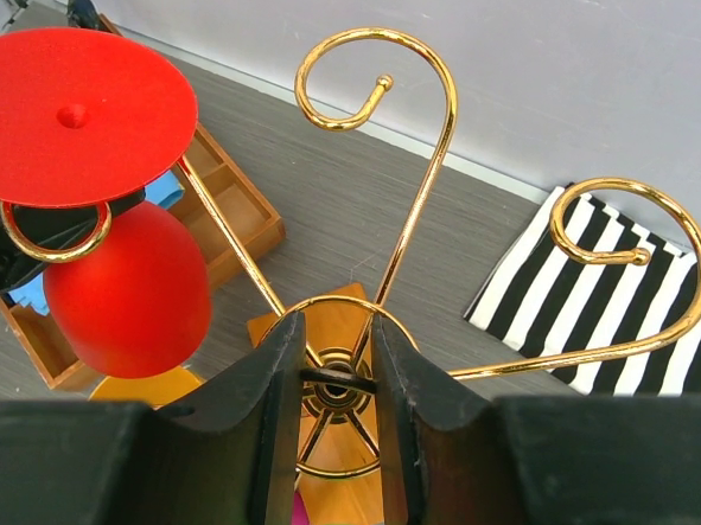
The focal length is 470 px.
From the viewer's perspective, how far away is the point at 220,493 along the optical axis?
55 millimetres

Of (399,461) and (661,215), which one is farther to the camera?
(661,215)

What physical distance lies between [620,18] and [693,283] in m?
0.296

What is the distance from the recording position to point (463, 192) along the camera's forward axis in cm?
52.7

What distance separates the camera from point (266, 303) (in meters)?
0.481

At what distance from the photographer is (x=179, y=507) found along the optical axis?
0.047 metres

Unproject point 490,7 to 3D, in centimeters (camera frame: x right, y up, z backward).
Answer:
(11.2, 20.5, -37.6)

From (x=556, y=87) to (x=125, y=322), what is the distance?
398mm

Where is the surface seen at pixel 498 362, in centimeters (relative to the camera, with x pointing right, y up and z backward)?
(14.9, -10.0, -46.7)

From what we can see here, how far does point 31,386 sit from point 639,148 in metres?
0.629

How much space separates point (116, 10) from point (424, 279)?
0.511 metres

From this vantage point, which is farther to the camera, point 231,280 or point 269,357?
point 231,280

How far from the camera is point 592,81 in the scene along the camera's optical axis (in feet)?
1.299

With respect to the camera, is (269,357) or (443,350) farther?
(443,350)

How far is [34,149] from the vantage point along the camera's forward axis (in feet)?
0.453

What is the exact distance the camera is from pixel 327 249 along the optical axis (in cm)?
50.2

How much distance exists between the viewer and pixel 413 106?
1.698 ft
